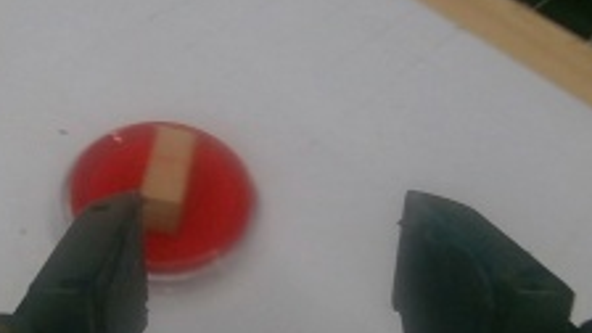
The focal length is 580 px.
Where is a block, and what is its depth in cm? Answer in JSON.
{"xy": [170, 178], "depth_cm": 21.6}
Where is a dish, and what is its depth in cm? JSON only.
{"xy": [223, 202], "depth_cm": 23.9}
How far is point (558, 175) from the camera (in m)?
0.294
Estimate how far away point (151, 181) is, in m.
0.213
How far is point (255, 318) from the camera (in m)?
0.224
